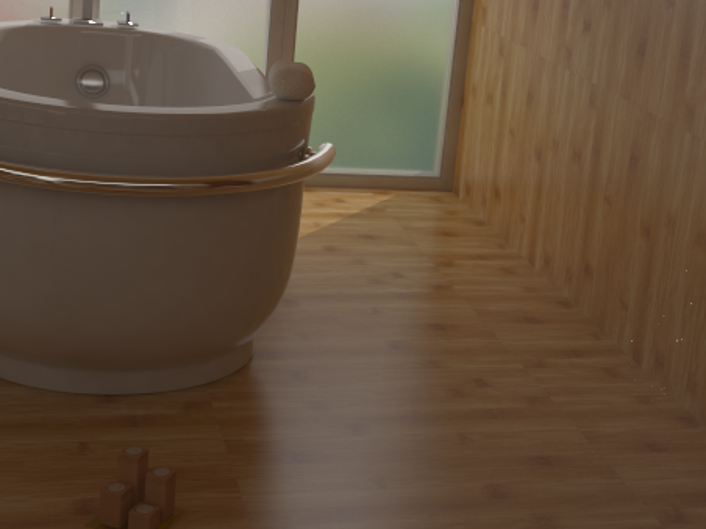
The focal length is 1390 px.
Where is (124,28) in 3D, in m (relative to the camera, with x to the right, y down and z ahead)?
(-0.73, -0.76, 4.49)

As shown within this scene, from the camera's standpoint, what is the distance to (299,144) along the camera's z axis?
10.4 ft

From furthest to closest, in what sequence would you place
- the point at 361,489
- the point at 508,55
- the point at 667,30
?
1. the point at 508,55
2. the point at 667,30
3. the point at 361,489

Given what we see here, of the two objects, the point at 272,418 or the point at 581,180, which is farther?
the point at 581,180

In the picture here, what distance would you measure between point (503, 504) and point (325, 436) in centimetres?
46

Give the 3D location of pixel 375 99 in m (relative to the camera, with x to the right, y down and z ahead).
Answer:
(0.09, -0.62, 5.16)

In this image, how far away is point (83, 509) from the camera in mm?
2690

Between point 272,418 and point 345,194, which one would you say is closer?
point 272,418

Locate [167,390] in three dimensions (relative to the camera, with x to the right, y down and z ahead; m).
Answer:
(-0.43, 0.29, 3.25)

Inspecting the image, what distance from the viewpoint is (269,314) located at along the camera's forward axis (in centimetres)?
332

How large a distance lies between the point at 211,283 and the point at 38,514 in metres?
0.65

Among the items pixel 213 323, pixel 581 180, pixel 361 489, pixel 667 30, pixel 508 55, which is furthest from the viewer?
pixel 508 55

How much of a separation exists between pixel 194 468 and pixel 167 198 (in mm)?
563

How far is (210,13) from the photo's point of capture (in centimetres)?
492

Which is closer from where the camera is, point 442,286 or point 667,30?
point 667,30

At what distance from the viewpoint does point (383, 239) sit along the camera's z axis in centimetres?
458

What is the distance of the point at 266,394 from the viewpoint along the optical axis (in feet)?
10.8

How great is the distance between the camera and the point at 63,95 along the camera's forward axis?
446 cm

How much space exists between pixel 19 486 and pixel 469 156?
106 inches

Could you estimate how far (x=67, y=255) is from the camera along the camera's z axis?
295cm

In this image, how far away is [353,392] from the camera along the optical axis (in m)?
3.34

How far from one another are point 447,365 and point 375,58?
6.13 feet

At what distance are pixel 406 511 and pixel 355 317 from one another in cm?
112
